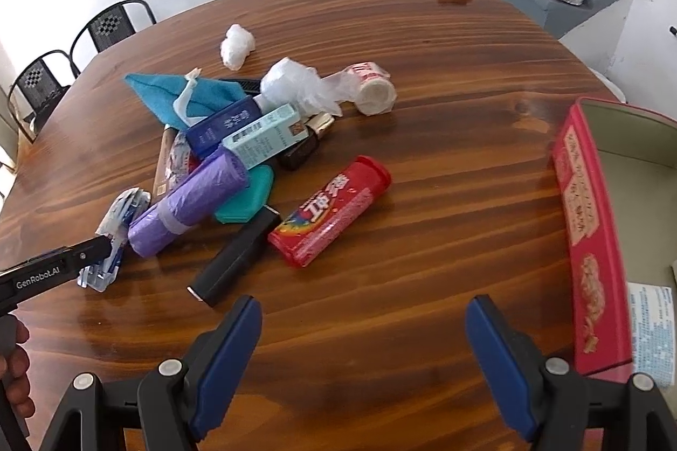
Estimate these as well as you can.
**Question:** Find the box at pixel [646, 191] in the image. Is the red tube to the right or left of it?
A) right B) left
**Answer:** B

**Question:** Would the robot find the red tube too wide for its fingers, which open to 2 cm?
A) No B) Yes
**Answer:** B

